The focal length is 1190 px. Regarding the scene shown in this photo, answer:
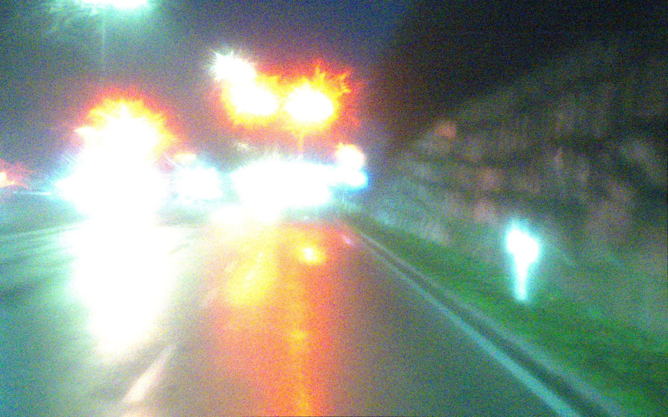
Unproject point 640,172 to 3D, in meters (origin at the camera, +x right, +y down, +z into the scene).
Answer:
(3.08, -0.32, 11.92)

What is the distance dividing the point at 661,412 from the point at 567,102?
346 inches

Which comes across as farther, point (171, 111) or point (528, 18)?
point (171, 111)

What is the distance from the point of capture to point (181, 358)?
10.6 meters

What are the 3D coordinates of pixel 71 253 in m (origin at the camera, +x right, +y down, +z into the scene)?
(-6.39, 1.19, 29.28)

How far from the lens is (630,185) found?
12.0 meters

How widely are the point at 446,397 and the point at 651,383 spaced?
4.94 ft

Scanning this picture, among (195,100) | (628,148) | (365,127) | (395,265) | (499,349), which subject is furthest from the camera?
(195,100)

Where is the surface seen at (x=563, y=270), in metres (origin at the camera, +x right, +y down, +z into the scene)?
(2.75, 0.78, 14.14)

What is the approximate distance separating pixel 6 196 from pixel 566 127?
17.0 metres

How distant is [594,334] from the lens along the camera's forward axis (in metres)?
11.4

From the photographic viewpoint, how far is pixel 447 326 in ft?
44.9

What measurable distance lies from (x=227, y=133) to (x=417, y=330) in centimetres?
6635

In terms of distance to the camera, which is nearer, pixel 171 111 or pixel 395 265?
pixel 395 265

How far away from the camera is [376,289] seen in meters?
18.3

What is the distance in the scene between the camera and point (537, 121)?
58.1 feet

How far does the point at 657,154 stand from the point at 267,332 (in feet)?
14.5

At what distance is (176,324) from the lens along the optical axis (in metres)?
13.2

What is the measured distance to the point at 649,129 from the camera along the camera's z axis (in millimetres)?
11762

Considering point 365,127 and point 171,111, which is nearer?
point 365,127

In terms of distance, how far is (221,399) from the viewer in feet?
28.3

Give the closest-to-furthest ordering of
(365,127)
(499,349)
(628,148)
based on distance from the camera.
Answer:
(499,349) → (628,148) → (365,127)

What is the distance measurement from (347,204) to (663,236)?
58478mm
